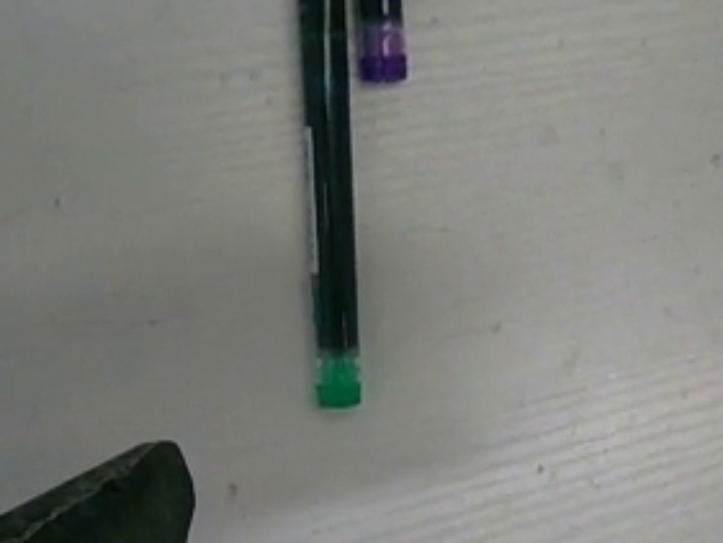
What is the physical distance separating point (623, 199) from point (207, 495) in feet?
0.371

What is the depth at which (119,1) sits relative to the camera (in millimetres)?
213

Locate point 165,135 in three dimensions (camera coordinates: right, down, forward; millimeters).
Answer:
(-39, -27, 216)

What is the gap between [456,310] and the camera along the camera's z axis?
224 millimetres

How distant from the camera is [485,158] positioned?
0.730 feet

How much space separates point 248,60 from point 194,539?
102 millimetres

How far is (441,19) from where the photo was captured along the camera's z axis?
22.0 centimetres

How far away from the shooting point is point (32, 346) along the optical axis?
21.5 cm

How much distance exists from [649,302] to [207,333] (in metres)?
0.099

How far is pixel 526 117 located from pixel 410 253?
0.039 metres

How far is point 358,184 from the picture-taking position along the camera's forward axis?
22.0 centimetres

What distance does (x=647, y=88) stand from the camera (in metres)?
0.225

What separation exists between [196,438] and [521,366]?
7.2cm

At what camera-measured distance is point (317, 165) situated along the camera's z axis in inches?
8.37

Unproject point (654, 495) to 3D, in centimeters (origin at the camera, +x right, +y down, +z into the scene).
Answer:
(7.0, 5.3, 23.1)

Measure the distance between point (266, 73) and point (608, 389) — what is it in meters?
0.103

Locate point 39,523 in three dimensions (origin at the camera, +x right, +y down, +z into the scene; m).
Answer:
(-0.034, 0.027, 0.112)

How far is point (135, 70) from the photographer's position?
0.704 ft
